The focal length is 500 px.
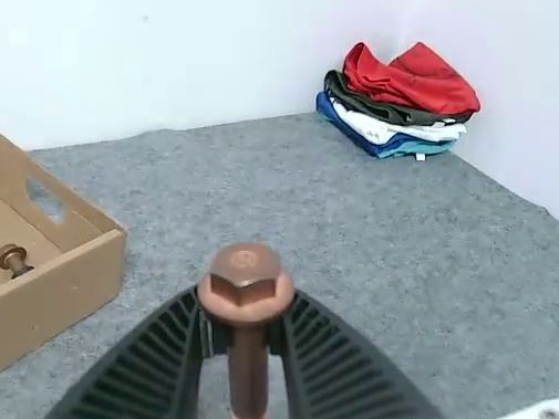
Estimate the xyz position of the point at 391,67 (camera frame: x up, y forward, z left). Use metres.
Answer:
(0.207, 0.731, -0.163)

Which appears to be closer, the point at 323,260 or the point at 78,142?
the point at 323,260

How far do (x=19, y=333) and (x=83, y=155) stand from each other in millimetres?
256

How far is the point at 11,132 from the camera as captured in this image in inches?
19.04

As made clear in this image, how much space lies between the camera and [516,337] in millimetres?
458

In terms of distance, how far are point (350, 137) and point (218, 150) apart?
0.692 ft

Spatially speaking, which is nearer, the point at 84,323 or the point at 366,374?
the point at 366,374

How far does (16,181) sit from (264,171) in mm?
262

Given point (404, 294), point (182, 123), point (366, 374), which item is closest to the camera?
point (366, 374)

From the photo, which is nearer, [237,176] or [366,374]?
[366,374]

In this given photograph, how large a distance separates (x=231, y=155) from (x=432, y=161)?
0.299 meters

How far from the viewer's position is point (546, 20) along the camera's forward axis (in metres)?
0.613

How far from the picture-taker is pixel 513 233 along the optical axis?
605mm

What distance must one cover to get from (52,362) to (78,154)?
0.254 m

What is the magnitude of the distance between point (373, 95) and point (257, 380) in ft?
2.000

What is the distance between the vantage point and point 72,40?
0.470 meters

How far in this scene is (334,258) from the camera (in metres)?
0.482

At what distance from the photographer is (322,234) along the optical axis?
507mm

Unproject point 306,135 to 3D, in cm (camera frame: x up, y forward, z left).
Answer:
(10.2, 68.4, -3.6)

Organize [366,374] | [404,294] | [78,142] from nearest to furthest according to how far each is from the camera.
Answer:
[366,374] < [404,294] < [78,142]

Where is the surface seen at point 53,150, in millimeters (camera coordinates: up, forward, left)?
(60, 509, 231)

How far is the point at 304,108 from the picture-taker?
73.9cm

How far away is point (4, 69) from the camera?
447 millimetres
